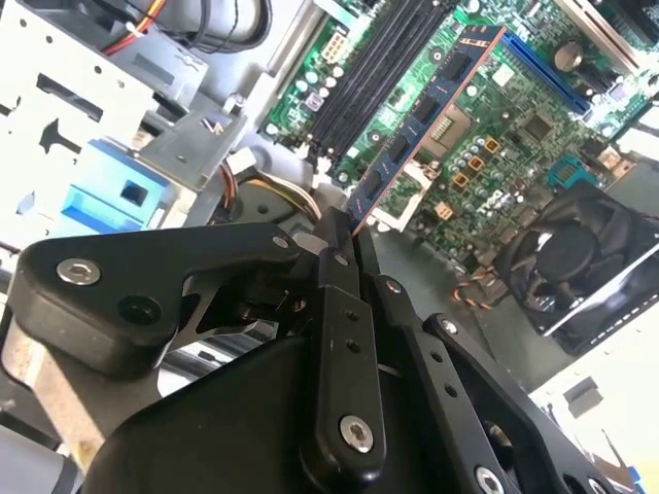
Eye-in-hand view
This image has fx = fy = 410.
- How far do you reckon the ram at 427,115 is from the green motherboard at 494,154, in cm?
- They're about 23.5 centimetres apart.
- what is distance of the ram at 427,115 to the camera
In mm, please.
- About 137 millimetres.
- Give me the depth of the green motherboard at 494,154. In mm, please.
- It's about 343 millimetres away.
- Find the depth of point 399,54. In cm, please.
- It's roughly 29.9 centimetres from the lens.
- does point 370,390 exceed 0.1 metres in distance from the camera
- no
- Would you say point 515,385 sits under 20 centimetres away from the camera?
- yes
